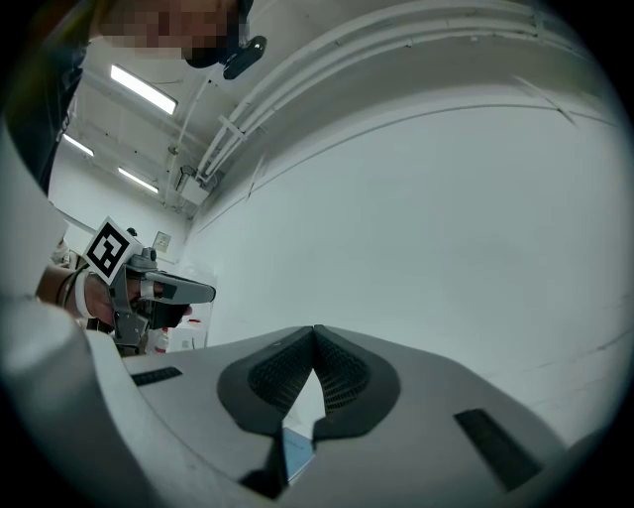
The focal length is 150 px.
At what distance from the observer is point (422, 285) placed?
349 mm

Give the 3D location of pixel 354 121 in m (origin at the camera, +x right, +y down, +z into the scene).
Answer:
(0.300, -0.955, 0.893)

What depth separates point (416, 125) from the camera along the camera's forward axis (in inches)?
21.37

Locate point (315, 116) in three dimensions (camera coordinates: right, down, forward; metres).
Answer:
(0.018, -1.558, 1.407)

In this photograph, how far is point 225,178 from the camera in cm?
280.2

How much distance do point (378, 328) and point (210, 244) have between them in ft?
6.750

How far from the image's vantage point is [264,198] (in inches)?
45.14

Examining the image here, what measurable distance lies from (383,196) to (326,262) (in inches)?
13.27

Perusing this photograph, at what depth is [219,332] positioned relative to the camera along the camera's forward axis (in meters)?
0.859

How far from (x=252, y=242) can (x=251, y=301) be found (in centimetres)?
41.8

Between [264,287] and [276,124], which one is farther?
[276,124]

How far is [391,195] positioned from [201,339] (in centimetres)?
159.0

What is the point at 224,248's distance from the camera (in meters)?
1.313

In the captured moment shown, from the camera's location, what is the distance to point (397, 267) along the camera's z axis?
0.409 meters

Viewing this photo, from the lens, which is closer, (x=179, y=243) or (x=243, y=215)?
(x=243, y=215)

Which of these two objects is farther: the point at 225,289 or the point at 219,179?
the point at 219,179

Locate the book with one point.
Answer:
(295, 453)

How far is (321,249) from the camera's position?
0.607 m
